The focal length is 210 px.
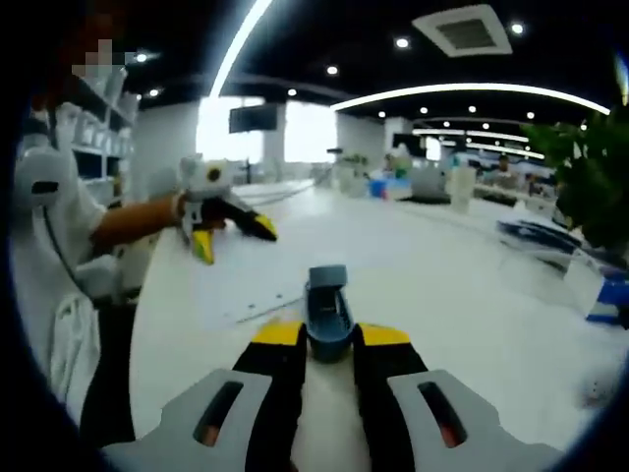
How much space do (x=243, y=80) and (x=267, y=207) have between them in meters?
4.046

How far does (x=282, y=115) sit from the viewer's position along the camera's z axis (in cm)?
434.4

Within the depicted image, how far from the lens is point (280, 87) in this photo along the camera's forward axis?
3697 mm

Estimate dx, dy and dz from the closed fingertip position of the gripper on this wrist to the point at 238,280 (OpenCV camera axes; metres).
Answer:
(-0.097, -0.005, 0.059)

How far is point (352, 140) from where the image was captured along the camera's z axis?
5325mm

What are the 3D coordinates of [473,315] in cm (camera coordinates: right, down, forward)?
(12.1, 7.1, 13.0)

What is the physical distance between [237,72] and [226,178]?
4.168 metres

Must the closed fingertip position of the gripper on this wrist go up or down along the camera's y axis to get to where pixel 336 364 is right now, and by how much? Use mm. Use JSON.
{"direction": "down", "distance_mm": 23}

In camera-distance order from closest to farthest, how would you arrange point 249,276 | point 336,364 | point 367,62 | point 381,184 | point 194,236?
point 336,364 < point 249,276 < point 194,236 < point 381,184 < point 367,62

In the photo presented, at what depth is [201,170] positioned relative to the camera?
0.265 metres

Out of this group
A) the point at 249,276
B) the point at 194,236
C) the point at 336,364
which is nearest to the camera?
the point at 336,364

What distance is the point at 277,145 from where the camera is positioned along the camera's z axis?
4.463 m

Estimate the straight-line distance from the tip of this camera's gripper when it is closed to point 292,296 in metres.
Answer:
0.057

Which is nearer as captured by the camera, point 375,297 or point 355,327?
point 355,327

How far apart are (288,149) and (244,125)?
8.859 ft

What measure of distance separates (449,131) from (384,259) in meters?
6.266

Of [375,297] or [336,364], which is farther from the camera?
[375,297]

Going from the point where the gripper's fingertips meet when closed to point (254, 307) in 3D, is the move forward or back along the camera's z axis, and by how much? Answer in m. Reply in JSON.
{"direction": "forward", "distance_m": 0.022}

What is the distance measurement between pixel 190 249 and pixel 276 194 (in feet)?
1.664

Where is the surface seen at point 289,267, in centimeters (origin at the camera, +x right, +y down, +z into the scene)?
(-3.9, 4.2, 21.7)

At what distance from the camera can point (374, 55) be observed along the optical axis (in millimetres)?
2481

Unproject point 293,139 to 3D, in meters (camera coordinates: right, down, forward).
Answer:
(-0.787, -2.146, 4.634)

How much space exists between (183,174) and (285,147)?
472.8 cm

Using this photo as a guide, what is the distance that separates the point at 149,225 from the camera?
12.58 inches

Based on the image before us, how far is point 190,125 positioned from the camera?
10.914 feet

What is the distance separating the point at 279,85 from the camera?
3523 mm

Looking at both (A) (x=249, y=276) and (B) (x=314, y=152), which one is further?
(B) (x=314, y=152)
